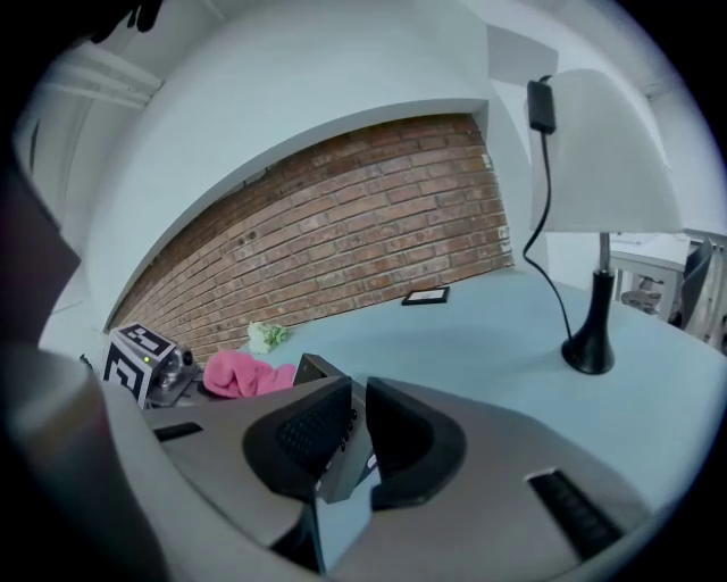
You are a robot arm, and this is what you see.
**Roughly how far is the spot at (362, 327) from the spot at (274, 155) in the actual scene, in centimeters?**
~67.1 cm

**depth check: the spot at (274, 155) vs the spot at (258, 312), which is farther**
The spot at (258, 312)

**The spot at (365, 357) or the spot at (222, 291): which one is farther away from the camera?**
The spot at (222, 291)

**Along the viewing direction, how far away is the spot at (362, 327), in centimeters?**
~51.3 cm

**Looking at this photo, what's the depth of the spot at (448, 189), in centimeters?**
~55.0 cm

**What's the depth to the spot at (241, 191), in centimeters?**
~59.1 cm

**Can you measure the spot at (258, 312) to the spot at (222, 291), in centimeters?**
~23.7 cm

